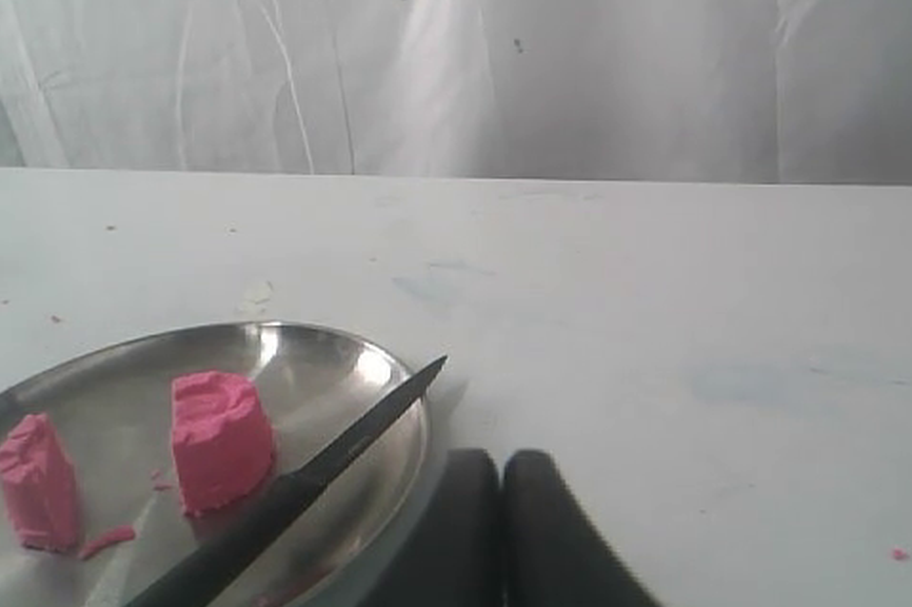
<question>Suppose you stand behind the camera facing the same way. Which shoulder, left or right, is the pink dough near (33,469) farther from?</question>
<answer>right</answer>
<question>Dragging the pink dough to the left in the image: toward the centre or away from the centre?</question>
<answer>away from the centre</answer>
